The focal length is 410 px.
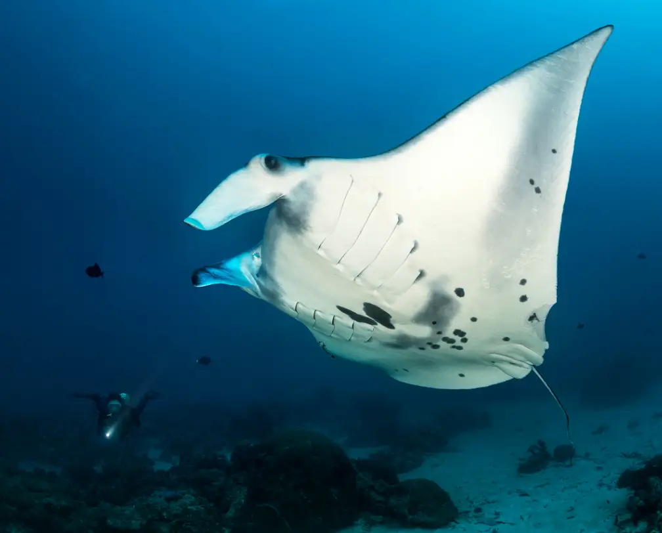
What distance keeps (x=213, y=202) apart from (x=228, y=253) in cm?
3672

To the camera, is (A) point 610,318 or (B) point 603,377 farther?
(A) point 610,318

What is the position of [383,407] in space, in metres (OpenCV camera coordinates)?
(2.38, 6.43, 18.94)

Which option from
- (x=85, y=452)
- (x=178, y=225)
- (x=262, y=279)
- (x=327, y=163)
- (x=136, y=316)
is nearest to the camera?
(x=327, y=163)

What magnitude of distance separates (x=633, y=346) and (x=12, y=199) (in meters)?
48.3

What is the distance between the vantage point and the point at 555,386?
24453 millimetres

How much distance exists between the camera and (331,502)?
600 cm

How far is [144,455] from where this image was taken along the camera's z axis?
13633 mm

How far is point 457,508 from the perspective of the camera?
699cm

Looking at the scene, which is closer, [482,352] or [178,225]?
[482,352]

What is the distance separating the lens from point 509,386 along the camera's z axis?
23.8m

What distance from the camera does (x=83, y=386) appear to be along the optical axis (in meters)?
55.0

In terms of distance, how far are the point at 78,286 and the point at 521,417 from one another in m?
48.5

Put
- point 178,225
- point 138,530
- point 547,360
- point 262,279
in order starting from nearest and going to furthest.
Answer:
point 262,279, point 138,530, point 547,360, point 178,225

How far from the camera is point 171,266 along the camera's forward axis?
46.4 meters

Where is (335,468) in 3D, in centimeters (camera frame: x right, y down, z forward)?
(6, 304, 625)

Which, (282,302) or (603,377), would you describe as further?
(603,377)

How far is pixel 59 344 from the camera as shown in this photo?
214 feet

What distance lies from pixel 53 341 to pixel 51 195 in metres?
46.1

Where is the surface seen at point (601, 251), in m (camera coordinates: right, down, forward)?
(26.81, -1.46, 41.06)

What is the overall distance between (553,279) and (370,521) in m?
5.23

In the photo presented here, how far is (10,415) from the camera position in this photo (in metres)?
20.5

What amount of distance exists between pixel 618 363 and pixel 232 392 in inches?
1353
